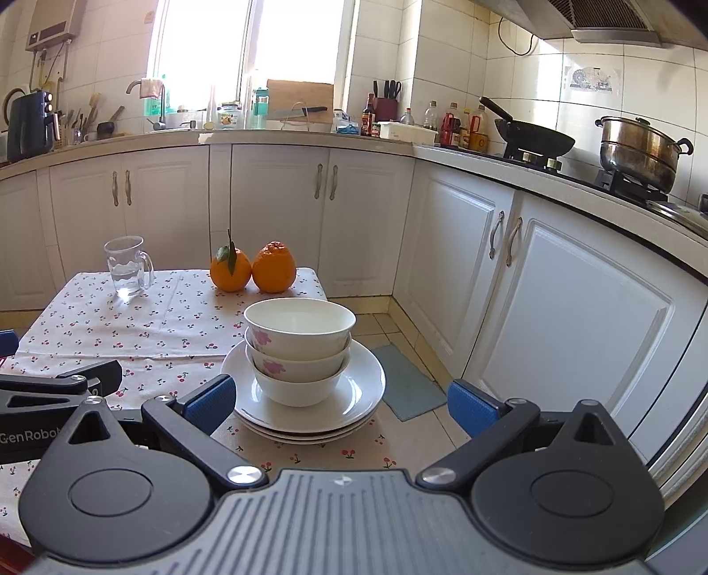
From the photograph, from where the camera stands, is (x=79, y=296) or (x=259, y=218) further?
(x=259, y=218)

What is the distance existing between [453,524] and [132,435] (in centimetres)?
8.1

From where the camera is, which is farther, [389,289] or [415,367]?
[389,289]

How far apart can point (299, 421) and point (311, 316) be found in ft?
0.37

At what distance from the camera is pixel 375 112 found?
4.960 ft

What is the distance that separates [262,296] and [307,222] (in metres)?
0.81

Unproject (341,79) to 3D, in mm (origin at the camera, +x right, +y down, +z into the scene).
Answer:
(-10, -1251, 1526)

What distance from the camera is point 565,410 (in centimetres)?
64.5

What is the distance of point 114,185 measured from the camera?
1.02m

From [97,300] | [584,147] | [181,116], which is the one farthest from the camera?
[181,116]

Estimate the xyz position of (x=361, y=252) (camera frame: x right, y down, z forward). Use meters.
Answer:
(0.084, -0.232, 1.468)

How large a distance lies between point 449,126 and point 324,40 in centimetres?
86.7

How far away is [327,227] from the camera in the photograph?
1.36 metres

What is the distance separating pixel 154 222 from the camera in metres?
1.15

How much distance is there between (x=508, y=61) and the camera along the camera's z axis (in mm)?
1182

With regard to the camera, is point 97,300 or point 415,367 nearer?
point 97,300

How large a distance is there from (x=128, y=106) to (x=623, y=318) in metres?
2.13

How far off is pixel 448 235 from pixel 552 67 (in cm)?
98.7

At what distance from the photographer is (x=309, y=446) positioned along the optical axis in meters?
0.32

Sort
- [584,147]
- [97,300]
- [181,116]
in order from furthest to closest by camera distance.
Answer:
1. [181,116]
2. [584,147]
3. [97,300]

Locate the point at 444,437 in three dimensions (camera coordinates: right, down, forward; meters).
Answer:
(0.338, 0.443, 1.000)

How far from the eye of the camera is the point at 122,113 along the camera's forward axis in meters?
1.21

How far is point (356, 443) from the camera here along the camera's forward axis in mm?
329
